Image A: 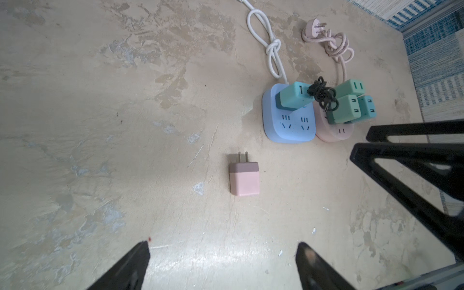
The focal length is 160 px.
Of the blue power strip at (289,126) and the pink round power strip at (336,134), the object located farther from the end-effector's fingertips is the pink round power strip.
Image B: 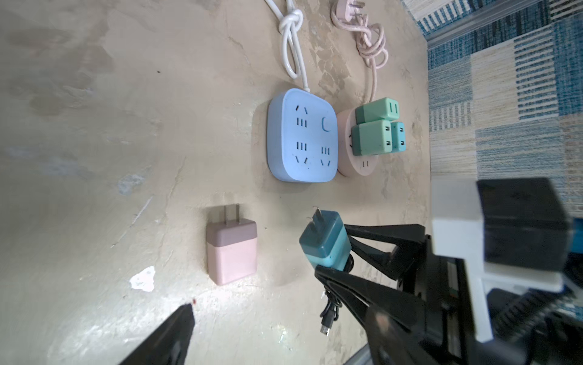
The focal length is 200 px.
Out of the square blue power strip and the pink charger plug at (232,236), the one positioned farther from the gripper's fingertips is the square blue power strip.
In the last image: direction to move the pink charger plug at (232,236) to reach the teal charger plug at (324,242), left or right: right
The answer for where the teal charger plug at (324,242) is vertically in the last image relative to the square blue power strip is down.
